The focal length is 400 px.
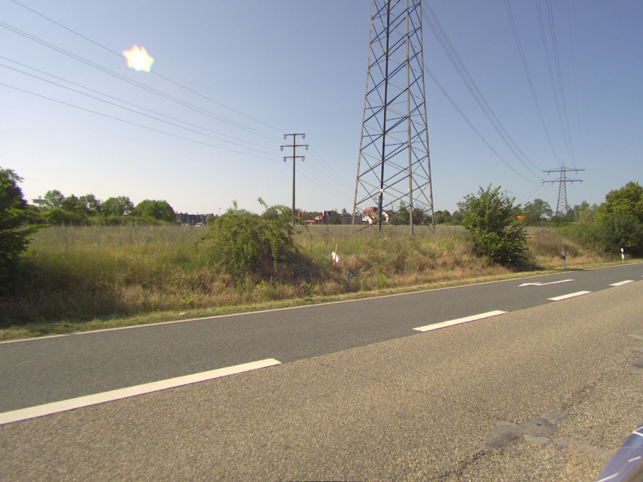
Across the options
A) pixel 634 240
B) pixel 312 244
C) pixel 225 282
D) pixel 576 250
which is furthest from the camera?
pixel 634 240

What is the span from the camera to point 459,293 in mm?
12009

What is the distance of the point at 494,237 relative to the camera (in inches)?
868

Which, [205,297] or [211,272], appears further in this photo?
[211,272]

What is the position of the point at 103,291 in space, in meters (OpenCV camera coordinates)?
(-5.25, 1.17, 9.68)

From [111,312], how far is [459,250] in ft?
58.4

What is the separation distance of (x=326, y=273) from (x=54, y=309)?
809 centimetres

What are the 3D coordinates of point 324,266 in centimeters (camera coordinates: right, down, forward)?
(11, 86, 1408)

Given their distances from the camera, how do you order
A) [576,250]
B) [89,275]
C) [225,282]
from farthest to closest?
[576,250], [225,282], [89,275]

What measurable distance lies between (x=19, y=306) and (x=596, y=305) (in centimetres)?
1294

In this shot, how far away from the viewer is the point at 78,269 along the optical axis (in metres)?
9.91

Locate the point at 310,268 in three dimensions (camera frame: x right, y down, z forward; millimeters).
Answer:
(-402, 954, 14253)

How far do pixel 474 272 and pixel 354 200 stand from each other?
21.9m

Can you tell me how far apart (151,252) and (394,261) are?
30.9ft

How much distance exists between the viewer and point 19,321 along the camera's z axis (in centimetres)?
780

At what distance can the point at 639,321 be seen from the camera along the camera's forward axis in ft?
25.1

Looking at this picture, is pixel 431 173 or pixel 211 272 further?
pixel 431 173

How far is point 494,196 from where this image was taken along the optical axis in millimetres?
22780

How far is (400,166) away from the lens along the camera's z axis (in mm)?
43162

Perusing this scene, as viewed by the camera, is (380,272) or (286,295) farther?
(380,272)

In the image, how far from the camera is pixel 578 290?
12678mm

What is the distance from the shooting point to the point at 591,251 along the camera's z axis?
112 ft

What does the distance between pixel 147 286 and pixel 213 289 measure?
1.73 metres
